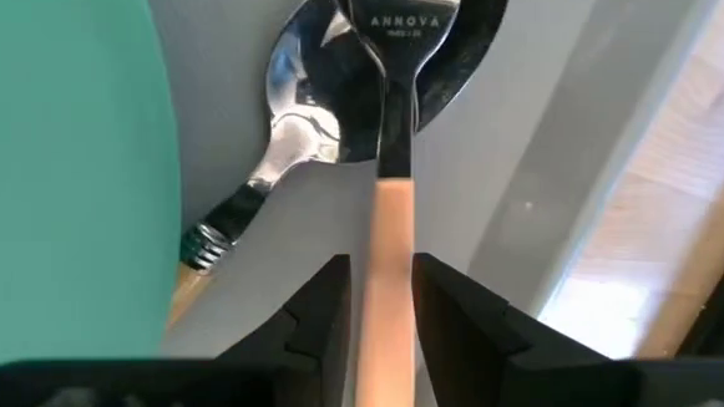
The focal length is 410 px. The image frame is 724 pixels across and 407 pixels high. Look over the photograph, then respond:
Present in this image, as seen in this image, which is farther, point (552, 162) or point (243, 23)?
point (552, 162)

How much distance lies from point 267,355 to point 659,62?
0.542ft

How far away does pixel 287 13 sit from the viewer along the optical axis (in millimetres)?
93

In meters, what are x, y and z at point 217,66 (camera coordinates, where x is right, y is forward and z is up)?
(-0.033, 0.091, 0.032)

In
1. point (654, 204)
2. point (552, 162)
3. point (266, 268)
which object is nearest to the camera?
point (266, 268)

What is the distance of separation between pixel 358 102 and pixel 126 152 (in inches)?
2.03

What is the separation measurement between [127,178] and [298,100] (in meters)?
0.041

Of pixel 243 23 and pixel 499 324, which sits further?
pixel 243 23

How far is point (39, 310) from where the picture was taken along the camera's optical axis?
0.090 m

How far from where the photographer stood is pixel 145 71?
0.247ft

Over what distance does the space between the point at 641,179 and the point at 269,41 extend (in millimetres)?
157

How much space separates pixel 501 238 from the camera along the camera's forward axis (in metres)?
0.146

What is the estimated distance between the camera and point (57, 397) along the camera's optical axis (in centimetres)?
3.2

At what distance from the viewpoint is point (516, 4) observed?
0.382 ft

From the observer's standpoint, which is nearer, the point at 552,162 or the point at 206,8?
the point at 206,8

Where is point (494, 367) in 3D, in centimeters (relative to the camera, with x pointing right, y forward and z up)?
(2.1, 6.5, -2.6)

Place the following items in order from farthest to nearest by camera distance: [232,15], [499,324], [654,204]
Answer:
[654,204], [232,15], [499,324]

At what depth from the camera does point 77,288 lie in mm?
90

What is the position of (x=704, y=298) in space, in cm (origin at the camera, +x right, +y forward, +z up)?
(18.6, 22.2, -5.2)

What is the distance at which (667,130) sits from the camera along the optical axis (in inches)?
6.36

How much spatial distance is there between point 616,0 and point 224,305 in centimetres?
15.2

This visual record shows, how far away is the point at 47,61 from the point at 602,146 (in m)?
0.165

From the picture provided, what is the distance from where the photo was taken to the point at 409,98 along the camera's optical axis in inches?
3.73
